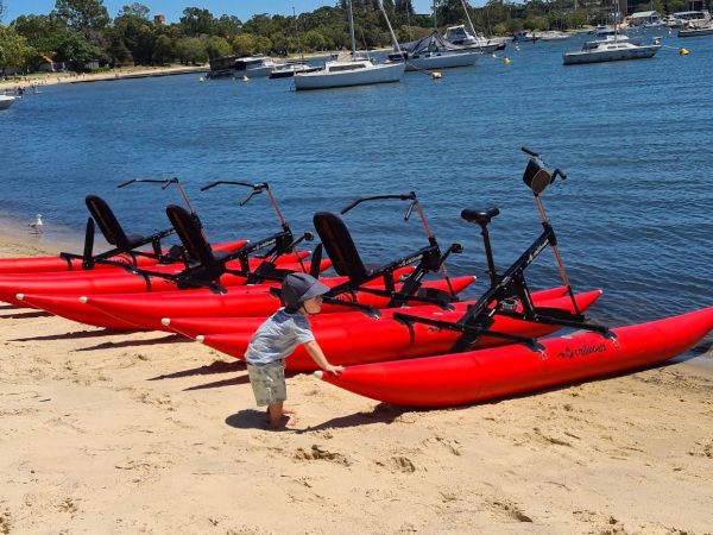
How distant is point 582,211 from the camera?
18.8m

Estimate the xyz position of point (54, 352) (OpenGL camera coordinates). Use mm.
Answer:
(-3112, -874, -9188)

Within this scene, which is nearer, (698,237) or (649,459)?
(649,459)

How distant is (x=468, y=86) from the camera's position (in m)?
63.0

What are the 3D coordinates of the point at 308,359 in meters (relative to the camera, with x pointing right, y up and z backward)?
(-0.46, -0.88, -8.51)

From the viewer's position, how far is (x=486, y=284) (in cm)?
1343

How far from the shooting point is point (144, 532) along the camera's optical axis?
15.8ft

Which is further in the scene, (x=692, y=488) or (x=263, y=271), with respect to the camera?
(x=263, y=271)

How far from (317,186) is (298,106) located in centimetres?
3442

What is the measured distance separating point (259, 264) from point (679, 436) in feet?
20.0

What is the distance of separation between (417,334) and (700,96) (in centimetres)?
3590

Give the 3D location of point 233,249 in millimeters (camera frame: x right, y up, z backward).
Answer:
(-1831, 274, -13297)

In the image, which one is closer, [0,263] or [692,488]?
[692,488]

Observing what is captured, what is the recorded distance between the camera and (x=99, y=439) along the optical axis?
20.5ft

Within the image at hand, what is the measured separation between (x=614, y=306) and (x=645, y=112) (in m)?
26.1

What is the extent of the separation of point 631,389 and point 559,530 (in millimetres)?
3747

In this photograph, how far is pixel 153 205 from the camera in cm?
2389

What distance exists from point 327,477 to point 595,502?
173 centimetres

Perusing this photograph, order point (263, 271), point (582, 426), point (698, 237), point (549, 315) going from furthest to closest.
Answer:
point (698, 237) → point (263, 271) → point (549, 315) → point (582, 426)

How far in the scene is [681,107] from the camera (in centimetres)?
3706

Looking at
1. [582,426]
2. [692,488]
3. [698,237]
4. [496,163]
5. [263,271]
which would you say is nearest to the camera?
[692,488]

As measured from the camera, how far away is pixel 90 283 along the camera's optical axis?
36.2 ft

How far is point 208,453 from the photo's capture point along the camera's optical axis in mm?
6098
